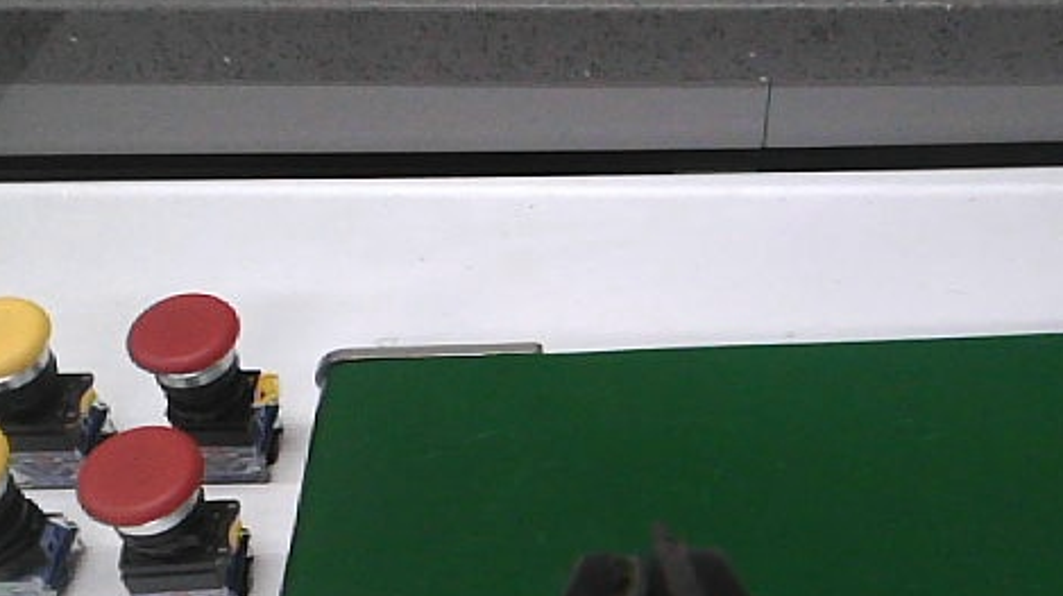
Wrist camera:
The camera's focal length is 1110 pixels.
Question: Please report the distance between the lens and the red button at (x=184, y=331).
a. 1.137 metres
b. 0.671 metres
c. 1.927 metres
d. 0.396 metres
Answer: d

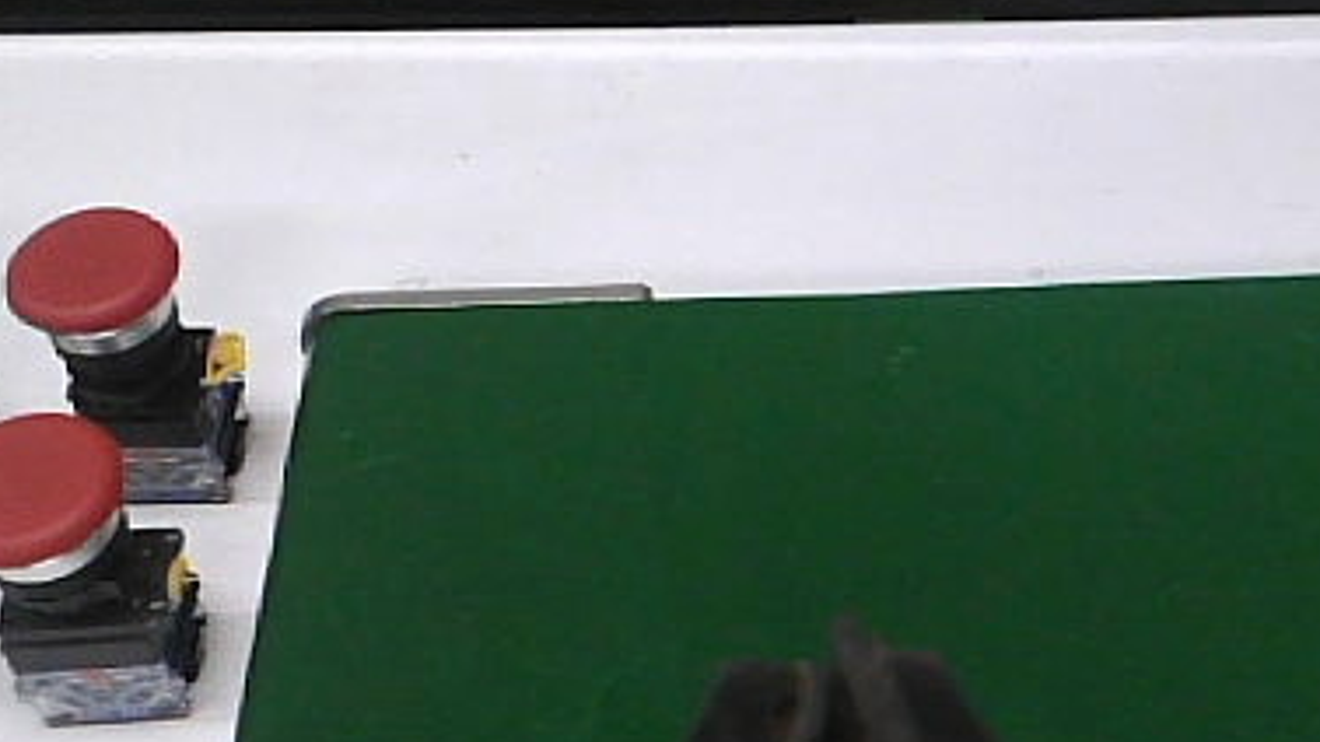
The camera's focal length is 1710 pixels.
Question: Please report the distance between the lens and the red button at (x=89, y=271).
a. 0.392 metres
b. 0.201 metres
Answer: a

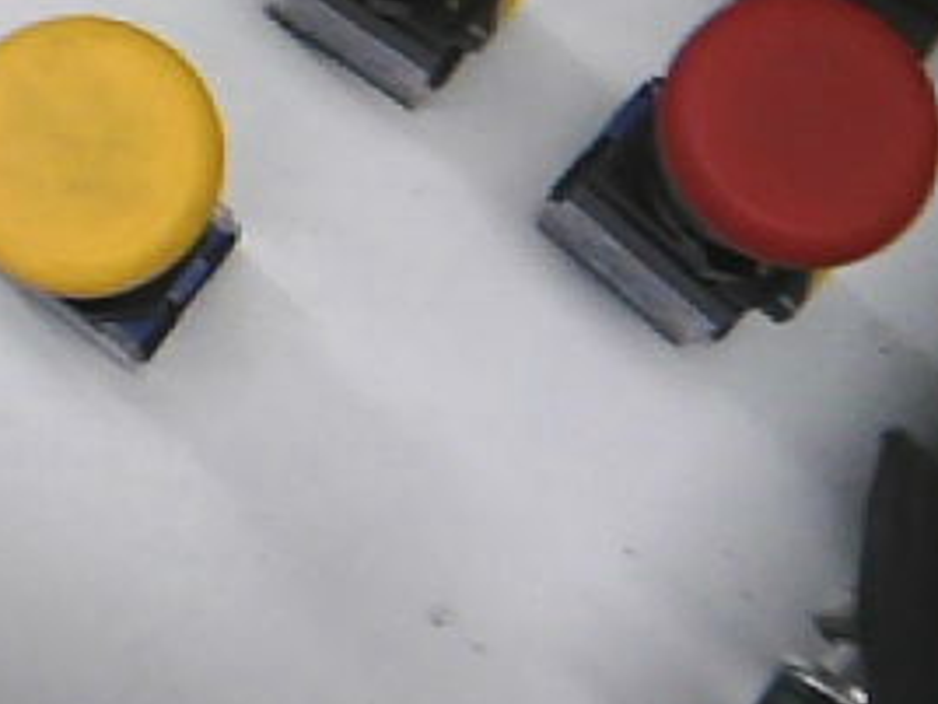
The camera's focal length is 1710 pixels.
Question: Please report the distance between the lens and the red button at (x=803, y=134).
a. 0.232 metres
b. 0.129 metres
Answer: a

